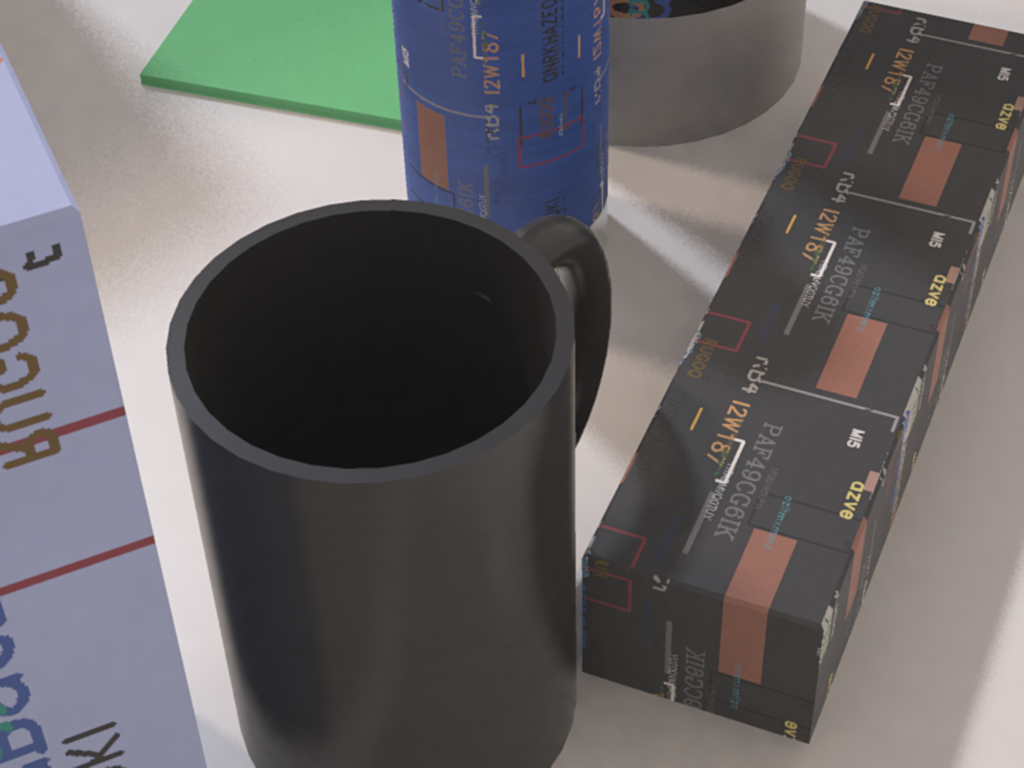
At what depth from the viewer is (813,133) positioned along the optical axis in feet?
1.561

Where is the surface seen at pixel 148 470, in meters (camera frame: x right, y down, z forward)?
(-0.081, 0.019, 0.457)

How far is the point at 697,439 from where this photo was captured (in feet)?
1.341

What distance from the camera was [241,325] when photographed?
1.199ft

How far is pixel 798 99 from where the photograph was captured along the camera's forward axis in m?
0.545

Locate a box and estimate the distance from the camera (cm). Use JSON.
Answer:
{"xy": [811, 381], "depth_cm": 41.9}

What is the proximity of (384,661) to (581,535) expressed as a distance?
9.9 cm

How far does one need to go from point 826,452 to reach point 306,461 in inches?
4.02

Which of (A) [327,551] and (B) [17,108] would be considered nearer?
(B) [17,108]

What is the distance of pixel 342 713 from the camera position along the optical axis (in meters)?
0.362

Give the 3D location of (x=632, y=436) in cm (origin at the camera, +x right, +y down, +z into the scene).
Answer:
(2.7, 1.2, 46.1)

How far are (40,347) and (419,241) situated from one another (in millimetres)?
110

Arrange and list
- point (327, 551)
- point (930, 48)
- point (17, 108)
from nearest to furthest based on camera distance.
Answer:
1. point (17, 108)
2. point (327, 551)
3. point (930, 48)

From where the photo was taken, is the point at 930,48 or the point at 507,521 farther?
the point at 930,48

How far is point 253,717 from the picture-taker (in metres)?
0.384

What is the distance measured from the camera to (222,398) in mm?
368

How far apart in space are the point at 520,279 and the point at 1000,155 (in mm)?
159

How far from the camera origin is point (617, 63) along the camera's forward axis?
515 mm
